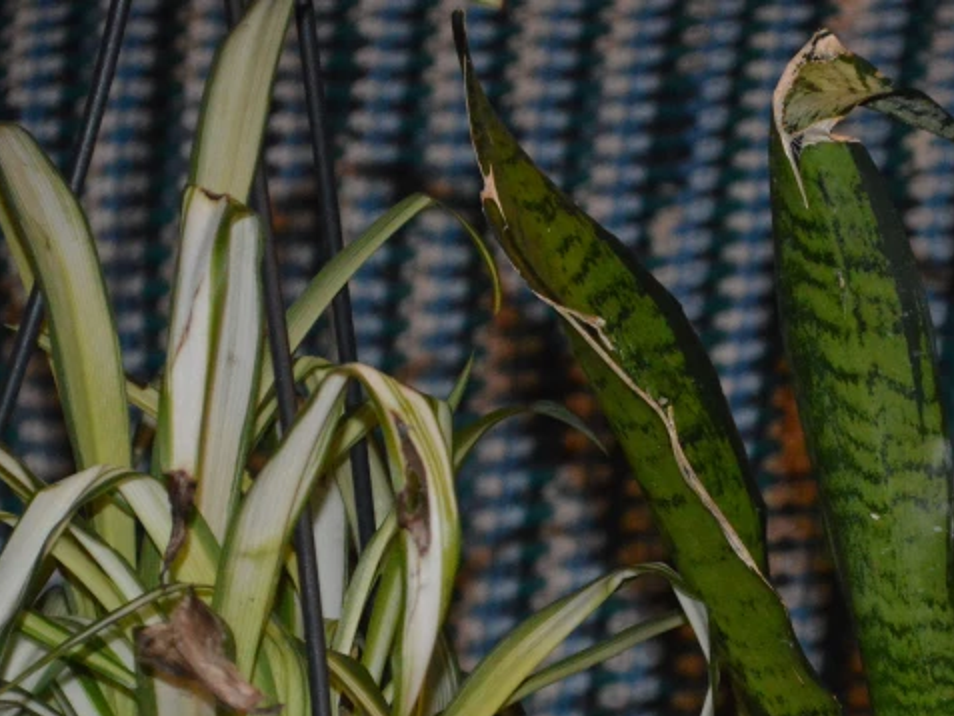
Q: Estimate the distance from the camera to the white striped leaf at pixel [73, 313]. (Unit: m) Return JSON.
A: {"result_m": 0.69}
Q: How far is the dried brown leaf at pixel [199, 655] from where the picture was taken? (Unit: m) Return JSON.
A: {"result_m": 0.59}
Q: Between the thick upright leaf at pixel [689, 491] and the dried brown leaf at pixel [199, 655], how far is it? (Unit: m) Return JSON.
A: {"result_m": 0.16}
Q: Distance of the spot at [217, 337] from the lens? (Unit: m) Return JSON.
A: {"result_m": 0.66}
